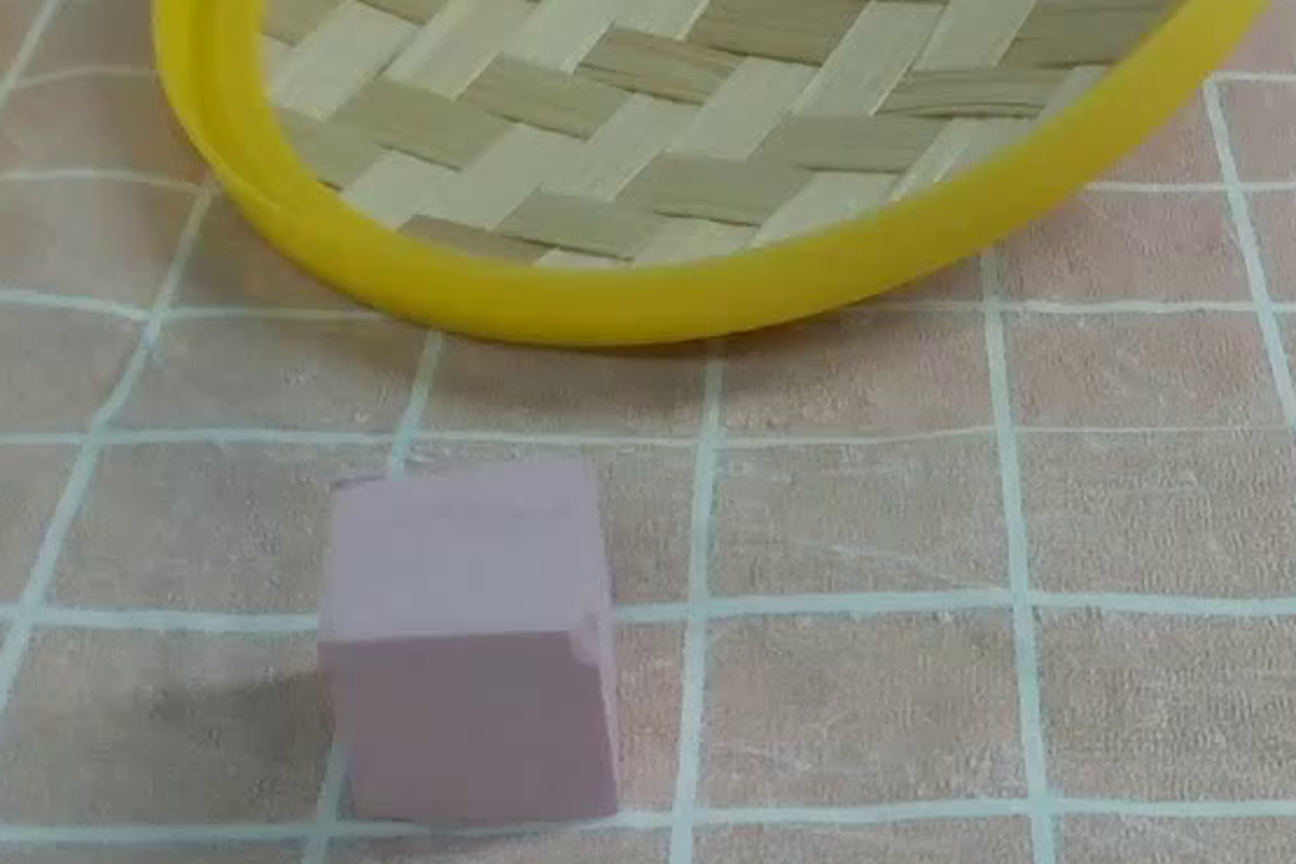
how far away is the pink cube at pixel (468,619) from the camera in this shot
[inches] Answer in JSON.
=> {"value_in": 10.3}
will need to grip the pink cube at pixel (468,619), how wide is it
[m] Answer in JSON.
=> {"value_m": 0.035}
